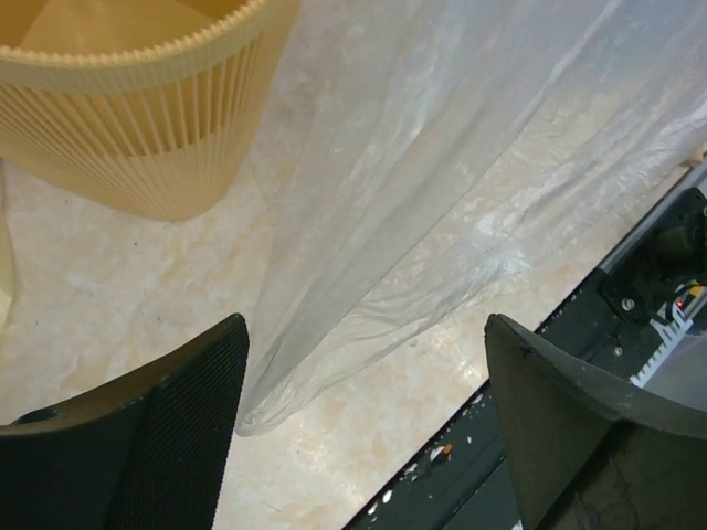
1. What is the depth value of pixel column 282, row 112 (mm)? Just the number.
461
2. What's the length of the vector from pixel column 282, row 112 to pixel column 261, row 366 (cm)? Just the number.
24.0
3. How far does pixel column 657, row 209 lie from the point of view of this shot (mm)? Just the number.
557
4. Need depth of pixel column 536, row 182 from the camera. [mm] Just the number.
516
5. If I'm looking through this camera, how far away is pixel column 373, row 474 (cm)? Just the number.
43.6
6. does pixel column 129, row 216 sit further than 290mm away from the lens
Yep.
